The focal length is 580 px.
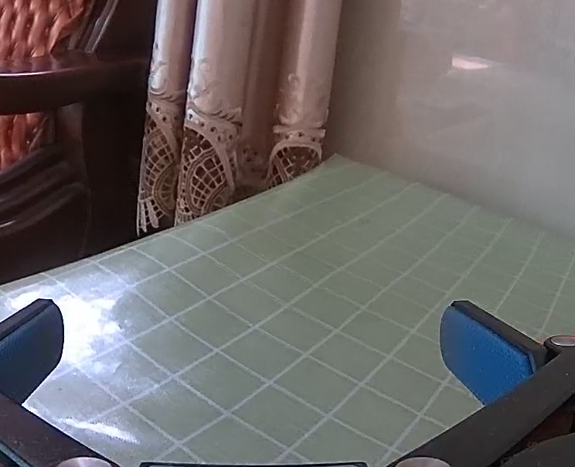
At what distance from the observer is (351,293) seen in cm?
37.7

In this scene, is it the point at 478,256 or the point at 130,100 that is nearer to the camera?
the point at 478,256

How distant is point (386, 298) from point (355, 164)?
0.858 ft

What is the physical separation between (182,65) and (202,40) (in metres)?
0.037

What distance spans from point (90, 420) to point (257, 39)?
0.464 metres

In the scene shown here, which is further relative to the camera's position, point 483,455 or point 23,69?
point 23,69

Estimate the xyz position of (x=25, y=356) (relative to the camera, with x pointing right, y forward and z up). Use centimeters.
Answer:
(-5.3, 10.8, -2.6)

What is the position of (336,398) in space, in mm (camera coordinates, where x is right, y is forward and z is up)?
(25, 283, -83)

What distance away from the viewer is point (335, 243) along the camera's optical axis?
0.438 metres

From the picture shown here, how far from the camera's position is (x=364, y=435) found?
0.262 m

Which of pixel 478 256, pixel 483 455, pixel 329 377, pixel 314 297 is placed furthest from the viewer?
pixel 478 256

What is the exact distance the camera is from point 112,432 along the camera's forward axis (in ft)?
0.769

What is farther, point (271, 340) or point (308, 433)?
point (271, 340)

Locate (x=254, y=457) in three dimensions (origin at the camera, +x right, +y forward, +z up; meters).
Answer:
(-0.013, 0.238, -0.098)

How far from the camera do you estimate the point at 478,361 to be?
119mm

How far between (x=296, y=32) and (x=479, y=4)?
199 millimetres

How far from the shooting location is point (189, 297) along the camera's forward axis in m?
0.340

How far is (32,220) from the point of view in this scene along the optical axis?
0.645m

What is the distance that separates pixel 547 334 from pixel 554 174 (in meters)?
0.245

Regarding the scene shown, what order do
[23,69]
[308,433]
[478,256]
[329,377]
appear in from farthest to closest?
[23,69] → [478,256] → [329,377] → [308,433]

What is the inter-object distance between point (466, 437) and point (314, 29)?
1.863 ft

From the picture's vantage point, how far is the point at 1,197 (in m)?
0.625

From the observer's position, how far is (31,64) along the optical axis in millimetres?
577
